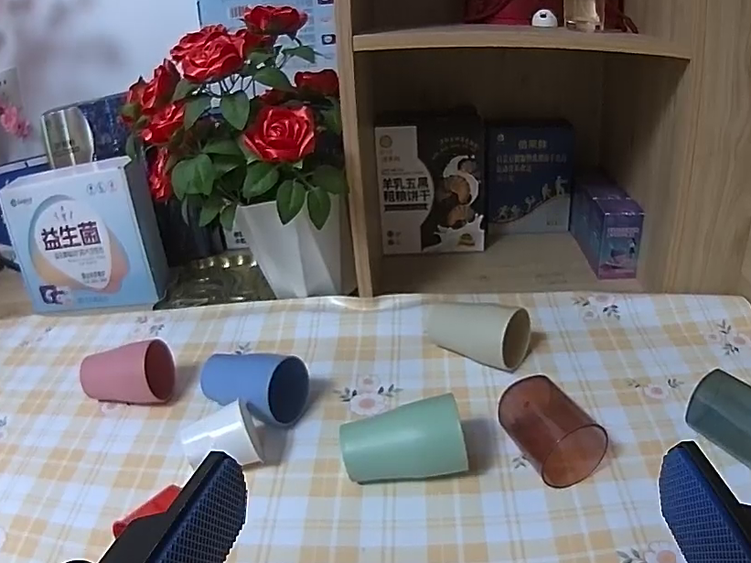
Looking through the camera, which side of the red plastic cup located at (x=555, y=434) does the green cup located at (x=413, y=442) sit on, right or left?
left
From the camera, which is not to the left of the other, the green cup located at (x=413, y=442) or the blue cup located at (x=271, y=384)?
the green cup
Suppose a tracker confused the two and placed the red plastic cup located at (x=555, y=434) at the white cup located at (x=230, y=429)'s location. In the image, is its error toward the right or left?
left
